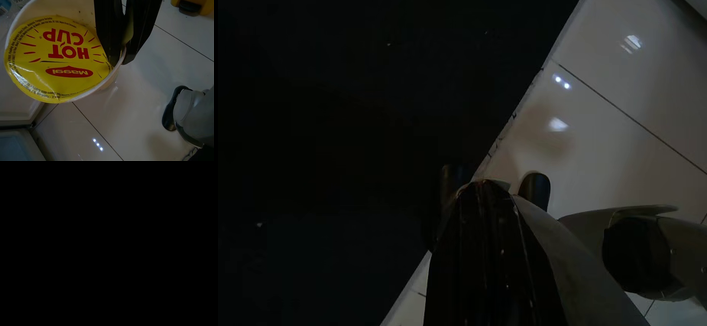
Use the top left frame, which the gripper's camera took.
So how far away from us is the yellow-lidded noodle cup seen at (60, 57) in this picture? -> The depth is 4 in.
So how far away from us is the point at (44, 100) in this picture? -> The depth is 3 in.
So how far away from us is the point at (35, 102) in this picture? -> The depth is 26 in.
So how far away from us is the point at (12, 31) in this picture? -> The depth is 4 in.
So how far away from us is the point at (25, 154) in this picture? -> The depth is 24 in.
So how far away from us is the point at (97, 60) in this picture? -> The depth is 5 in.
